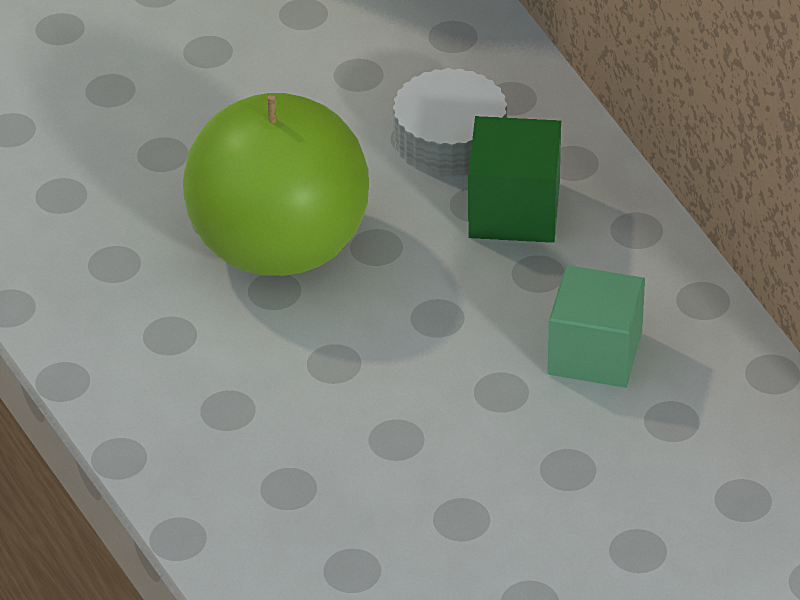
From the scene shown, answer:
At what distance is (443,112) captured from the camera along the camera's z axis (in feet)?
3.75

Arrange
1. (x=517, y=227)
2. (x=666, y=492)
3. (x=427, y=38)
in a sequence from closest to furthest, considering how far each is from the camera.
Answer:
(x=666, y=492) < (x=517, y=227) < (x=427, y=38)

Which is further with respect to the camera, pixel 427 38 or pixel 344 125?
pixel 427 38

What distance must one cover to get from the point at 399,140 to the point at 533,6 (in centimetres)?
8.7

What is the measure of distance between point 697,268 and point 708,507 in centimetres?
10.6

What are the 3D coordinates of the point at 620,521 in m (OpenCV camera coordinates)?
(0.068, 0.069, 1.029)

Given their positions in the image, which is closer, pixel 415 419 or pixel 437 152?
pixel 415 419

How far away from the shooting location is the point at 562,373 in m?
1.07

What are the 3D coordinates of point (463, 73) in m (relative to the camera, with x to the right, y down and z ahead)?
(0.022, -0.079, 1.156)

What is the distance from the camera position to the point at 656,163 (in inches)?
44.80

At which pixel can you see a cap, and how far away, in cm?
(443, 118), 113.9 cm

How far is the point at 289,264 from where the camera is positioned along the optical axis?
108.4cm

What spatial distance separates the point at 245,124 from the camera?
3.537 ft

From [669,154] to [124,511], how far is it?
23.0 cm

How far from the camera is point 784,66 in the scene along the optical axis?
1.02 metres

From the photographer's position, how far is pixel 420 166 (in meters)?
1.14

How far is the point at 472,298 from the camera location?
1099 mm

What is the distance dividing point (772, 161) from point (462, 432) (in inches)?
5.15
